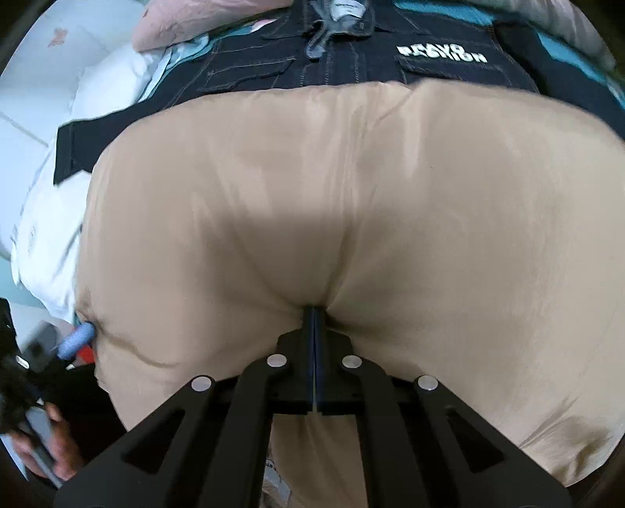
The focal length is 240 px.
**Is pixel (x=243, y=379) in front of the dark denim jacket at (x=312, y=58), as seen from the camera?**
yes

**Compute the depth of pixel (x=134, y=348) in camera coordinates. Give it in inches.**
5

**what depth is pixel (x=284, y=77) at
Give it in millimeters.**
198

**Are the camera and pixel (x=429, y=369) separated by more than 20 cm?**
no

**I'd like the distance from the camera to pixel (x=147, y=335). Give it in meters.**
0.12

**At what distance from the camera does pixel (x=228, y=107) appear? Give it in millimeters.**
132

